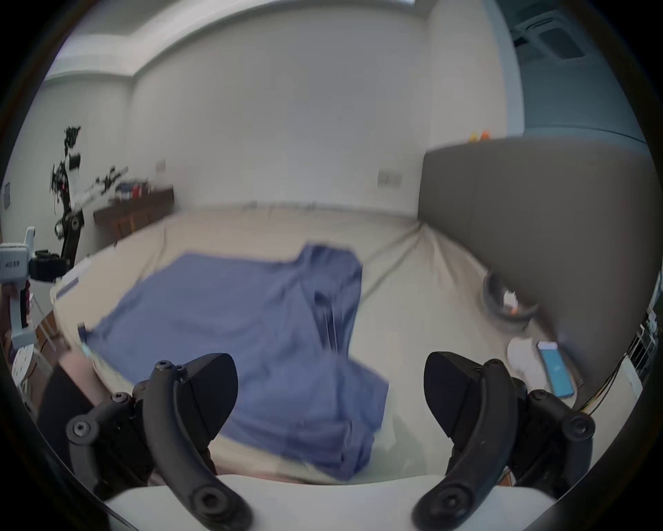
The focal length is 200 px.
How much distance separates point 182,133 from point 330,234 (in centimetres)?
179.1

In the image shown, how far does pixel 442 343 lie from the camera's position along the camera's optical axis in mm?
311

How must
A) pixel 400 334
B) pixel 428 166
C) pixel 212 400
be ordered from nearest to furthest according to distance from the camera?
pixel 212 400, pixel 400 334, pixel 428 166

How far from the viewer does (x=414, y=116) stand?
3.485ft

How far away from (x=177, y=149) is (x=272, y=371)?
2103 millimetres

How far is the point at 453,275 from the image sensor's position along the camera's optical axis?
0.538m

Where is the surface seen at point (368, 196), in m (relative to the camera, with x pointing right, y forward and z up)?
(0.272, 1.378, 0.512)

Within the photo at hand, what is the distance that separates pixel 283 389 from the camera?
0.762 feet

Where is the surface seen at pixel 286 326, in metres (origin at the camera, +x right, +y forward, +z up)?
(-0.085, 0.348, -0.113)

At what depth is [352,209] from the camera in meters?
1.366

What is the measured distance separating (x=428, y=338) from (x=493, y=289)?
26.1 cm

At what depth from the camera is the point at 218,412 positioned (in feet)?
0.205

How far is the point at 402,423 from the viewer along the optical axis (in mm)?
192

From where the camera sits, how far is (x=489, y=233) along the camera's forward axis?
0.551 metres

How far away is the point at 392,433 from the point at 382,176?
1.441m

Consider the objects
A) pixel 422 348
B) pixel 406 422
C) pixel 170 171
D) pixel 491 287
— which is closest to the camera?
pixel 406 422

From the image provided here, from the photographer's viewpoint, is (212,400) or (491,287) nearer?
(212,400)

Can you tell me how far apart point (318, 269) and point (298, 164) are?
109.5 cm

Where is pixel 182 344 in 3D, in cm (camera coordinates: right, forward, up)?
(-27.4, 27.4, -14.5)

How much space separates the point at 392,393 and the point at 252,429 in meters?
0.195

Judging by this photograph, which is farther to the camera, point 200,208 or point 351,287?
point 200,208

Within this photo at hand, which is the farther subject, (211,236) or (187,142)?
(187,142)

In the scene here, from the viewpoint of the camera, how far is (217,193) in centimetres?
144.5
